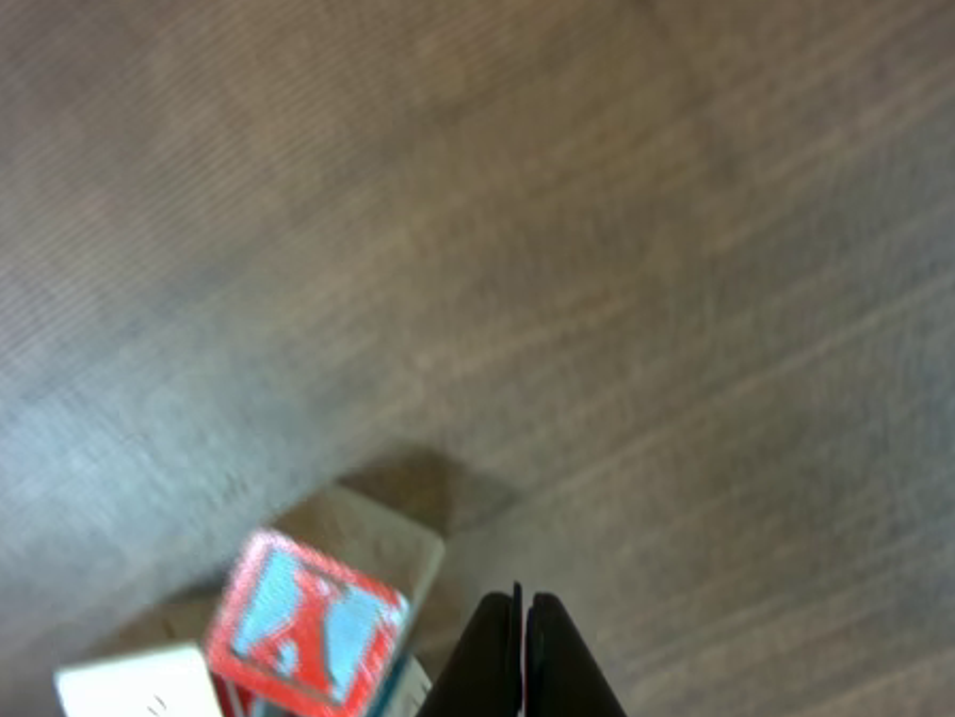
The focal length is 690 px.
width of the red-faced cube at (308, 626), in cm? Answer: About 3.1 cm.
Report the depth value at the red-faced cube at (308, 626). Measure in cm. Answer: About 12.0 cm.
